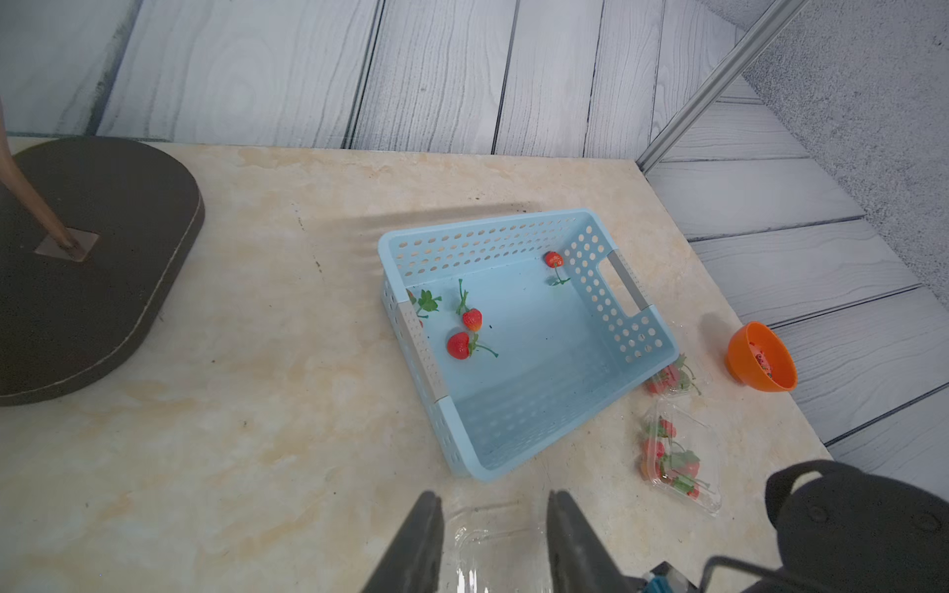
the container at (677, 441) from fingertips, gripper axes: right by 25.3 cm / down by 25.0 cm / forward by 24.6 cm
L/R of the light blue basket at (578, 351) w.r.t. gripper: right
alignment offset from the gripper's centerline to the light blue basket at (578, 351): right by 12.3 cm / down by 14.9 cm
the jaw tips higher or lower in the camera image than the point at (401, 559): higher
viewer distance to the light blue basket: 42.1 cm
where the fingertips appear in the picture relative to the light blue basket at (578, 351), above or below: below
